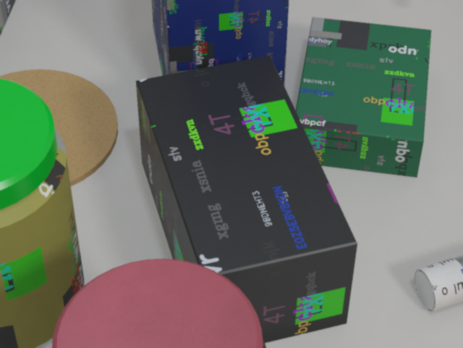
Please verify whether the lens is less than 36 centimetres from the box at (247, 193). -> no
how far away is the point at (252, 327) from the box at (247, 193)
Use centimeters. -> 11.4 centimetres
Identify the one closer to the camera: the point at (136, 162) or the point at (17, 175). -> the point at (17, 175)
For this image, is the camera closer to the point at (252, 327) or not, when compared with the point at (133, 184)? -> yes
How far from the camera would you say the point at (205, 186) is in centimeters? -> 52.2 centimetres
